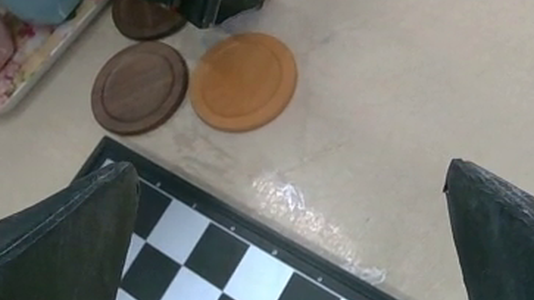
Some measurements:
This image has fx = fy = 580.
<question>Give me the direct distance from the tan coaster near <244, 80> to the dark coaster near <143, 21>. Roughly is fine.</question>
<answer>About 5 inches.</answer>
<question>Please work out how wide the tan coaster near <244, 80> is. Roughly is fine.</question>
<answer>About 4 inches.</answer>
